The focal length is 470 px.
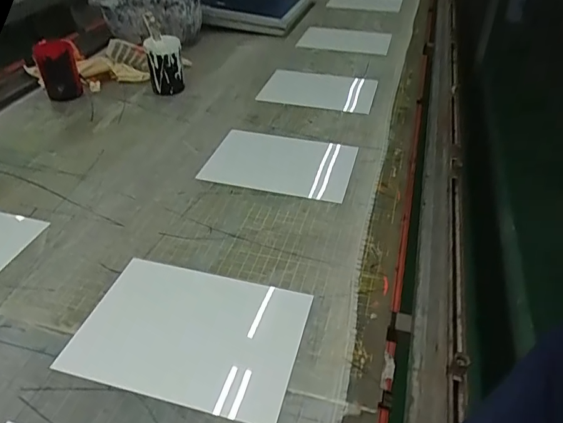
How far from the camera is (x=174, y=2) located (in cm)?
148.3

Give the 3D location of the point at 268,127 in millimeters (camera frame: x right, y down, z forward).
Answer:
(-35, -219, 1230)

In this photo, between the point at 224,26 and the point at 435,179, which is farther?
the point at 224,26

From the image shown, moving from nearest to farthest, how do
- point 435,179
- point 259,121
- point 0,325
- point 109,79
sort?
point 0,325 → point 435,179 → point 259,121 → point 109,79

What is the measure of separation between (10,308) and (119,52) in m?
0.937

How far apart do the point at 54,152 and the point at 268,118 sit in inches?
21.06

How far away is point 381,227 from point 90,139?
0.769 metres

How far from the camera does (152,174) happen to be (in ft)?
3.453

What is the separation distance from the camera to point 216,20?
59.41 inches

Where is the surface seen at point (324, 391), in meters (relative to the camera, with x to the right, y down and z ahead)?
(0.063, 0.261, 0.680)

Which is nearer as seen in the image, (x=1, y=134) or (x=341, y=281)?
(x=341, y=281)

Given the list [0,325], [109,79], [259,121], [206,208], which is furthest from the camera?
[109,79]

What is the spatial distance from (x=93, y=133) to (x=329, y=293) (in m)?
0.784

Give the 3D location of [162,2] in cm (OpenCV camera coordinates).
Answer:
(-38.0, -66.8, 150.0)

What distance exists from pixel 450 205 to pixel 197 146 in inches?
23.97

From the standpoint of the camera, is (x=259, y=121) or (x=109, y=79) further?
(x=109, y=79)

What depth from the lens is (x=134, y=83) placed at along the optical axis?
1.425 meters

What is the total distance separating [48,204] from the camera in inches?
38.47

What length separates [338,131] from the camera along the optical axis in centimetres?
115.9

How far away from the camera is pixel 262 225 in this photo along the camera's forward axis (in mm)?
963

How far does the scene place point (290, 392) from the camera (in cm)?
67.8

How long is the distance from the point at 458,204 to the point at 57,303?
81.2 centimetres

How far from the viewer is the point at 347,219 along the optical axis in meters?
0.968
